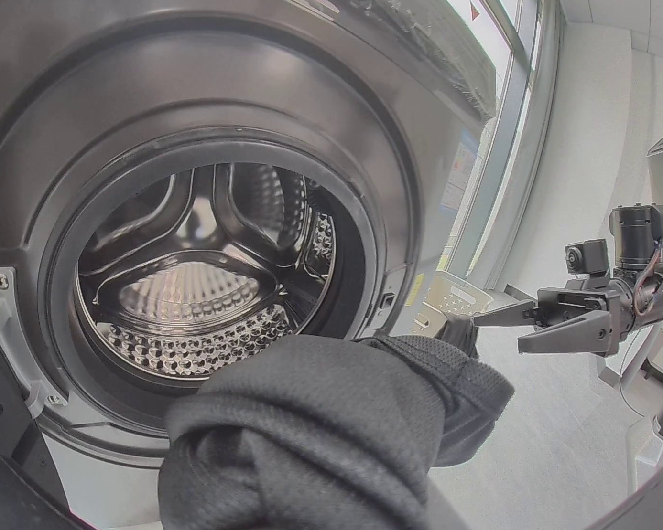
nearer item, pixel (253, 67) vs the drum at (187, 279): pixel (253, 67)
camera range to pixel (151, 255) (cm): 39
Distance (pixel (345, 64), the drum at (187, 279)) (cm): 46
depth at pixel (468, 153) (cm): 29
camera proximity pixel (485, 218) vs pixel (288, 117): pixel (288, 117)
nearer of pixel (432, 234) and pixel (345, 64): pixel (345, 64)
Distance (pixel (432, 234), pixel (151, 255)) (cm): 46
